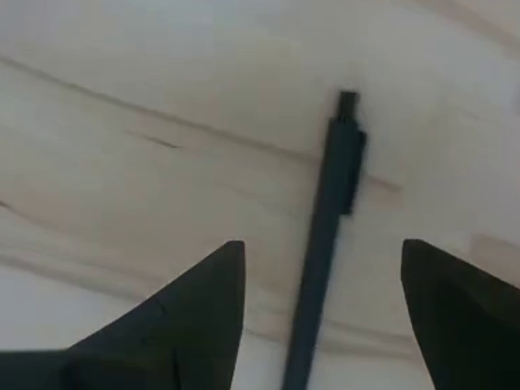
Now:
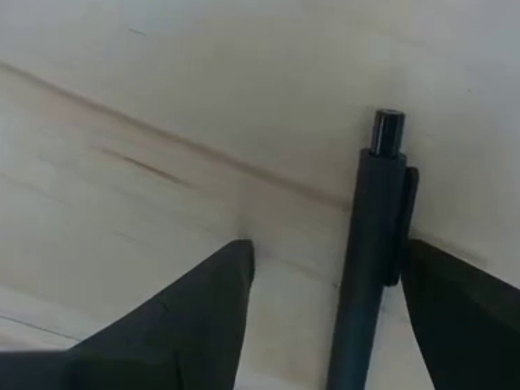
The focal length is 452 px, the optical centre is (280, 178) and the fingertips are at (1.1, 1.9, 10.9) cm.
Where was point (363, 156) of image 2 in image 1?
[330, 122]
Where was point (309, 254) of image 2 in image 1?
[279, 196]
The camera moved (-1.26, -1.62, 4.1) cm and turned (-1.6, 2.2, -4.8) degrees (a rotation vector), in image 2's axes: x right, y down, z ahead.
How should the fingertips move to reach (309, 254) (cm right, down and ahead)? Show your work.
Same point in image 1: (279, 196)
Lens distortion: small
With the camera's turn undone = (279, 196) rotated by (1.6, -2.2, 4.8) degrees = (261, 183)
Shift in y = 183 - 254 = -71 px
Pixels from centre = 183 - 178 = 5 px
Depth = (focal length · move down - pixels from centre · move ahead) / shift = (452 · (-1.62) - 5 · 4.1) / (-71) = (-732.24 - 20.5) / (-71) = -752.74 / (-71) = 10.6 cm
Right of the camera = (x - centre x) · depth / focal length = (309 - 280) · 10.6 / 452 = 0.7 cm
Down from the camera = (y - centre y) · depth / focal length = (254 - 178) · 10.6 / 452 = 1.8 cm
From the fingertips = (right, down, depth) - fingertips = (0.7, 1.8, 10.6) - (1.1, 1.9, 10.9) = (-0.4, -0.1, -0.3) cm
Would closing now pinch that exact spot? yes
